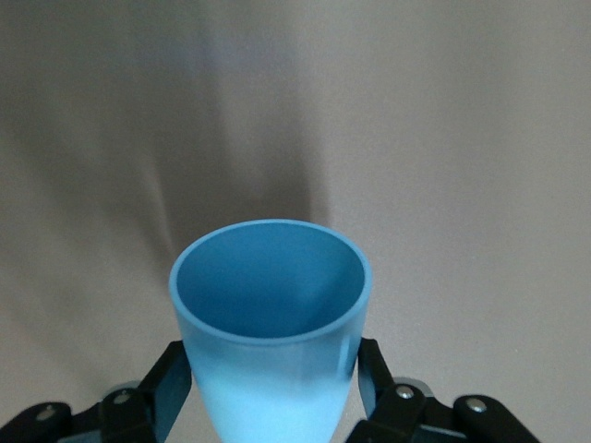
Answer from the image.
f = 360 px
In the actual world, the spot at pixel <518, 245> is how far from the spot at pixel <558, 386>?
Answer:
10.6 cm
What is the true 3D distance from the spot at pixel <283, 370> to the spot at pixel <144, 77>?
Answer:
15.2 cm
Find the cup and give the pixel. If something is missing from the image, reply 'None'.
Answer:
<273, 305>
